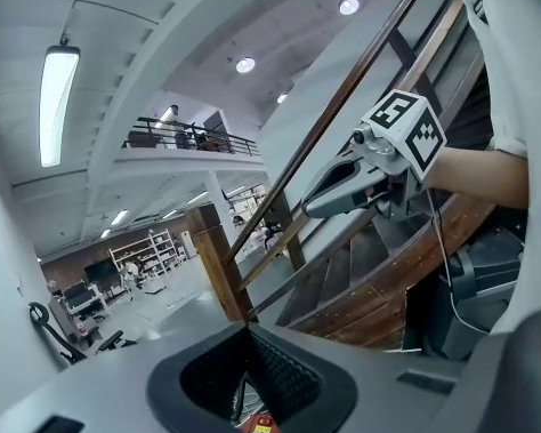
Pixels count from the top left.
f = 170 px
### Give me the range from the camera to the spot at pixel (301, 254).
Seen from the camera, the spot at pixel (301, 254) lies at a depth of 7.9 ft.

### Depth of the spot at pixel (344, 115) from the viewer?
In this image, the depth of the spot at pixel (344, 115) is roughly 6.0 ft.

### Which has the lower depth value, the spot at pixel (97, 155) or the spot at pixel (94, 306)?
Between the spot at pixel (97, 155) and the spot at pixel (94, 306), the one closer to the camera is the spot at pixel (97, 155).

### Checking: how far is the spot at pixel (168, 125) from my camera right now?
From the lens, the spot at pixel (168, 125) is about 11.4 ft away.

